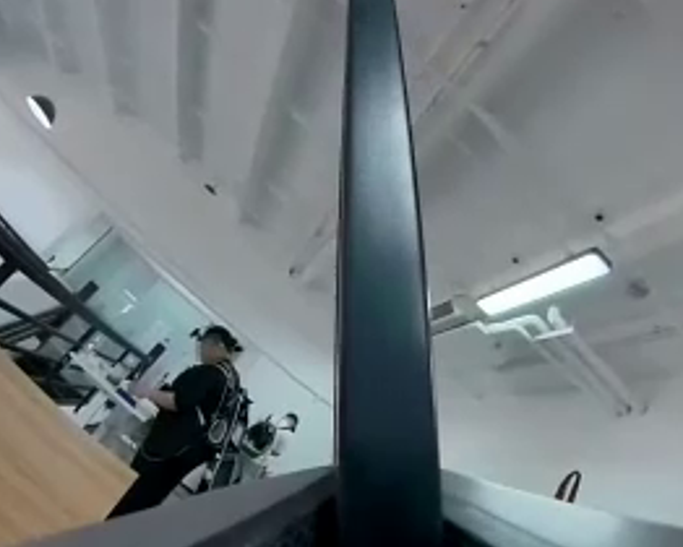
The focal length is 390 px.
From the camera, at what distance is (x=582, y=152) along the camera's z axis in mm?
2386

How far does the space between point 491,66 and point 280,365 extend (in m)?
5.441

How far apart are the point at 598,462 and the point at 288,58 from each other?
4.601m

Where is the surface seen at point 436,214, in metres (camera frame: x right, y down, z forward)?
(0.912, -0.569, 3.703)

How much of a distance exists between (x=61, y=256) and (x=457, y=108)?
681.8 centimetres

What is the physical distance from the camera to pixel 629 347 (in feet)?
9.669

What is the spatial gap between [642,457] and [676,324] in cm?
110.9

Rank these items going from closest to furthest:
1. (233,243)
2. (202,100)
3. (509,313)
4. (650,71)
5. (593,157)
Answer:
(650,71), (593,157), (509,313), (202,100), (233,243)

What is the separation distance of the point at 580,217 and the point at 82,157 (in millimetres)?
7468

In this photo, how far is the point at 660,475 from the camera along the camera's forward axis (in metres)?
2.241

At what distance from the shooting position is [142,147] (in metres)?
6.429

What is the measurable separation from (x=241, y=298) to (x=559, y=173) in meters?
5.228

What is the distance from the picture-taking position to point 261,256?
666.8 centimetres

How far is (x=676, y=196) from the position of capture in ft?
6.920

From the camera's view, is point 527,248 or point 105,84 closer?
point 527,248

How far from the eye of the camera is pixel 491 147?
2827 millimetres

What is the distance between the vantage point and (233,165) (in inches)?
226.43

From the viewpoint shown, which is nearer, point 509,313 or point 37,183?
point 509,313

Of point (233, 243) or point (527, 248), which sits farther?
point (233, 243)

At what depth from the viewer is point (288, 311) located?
6623mm

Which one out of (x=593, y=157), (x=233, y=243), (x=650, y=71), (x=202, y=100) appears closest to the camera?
(x=650, y=71)

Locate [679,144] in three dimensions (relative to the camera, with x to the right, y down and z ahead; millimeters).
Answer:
(2079, -814, 1907)

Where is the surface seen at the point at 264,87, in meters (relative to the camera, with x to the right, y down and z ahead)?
(-0.857, -2.043, 4.084)
